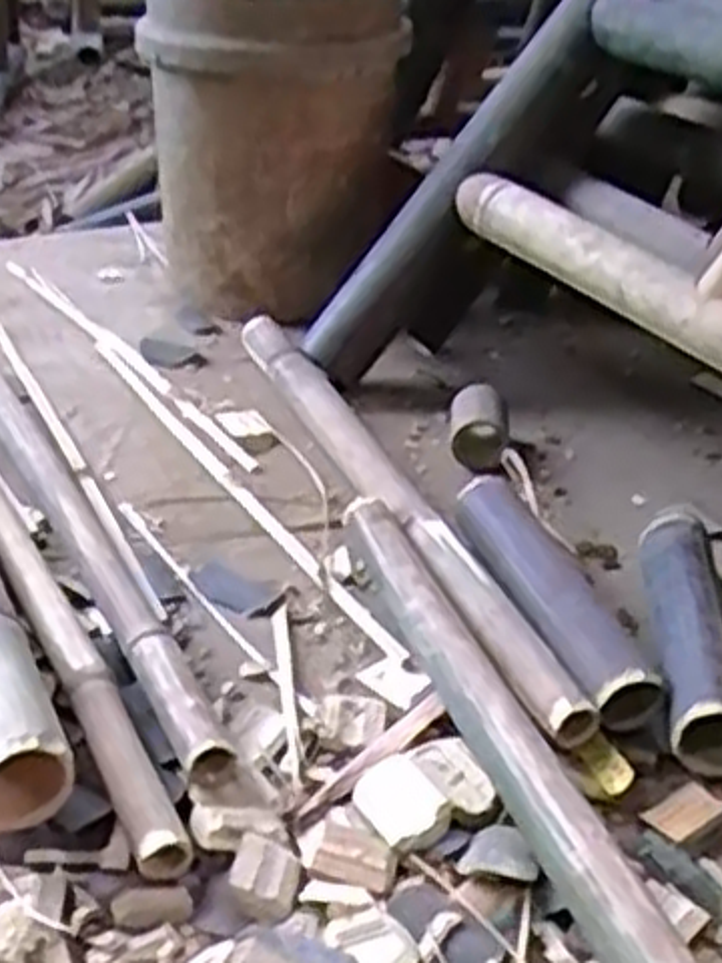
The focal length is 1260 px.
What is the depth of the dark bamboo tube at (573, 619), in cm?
97.5
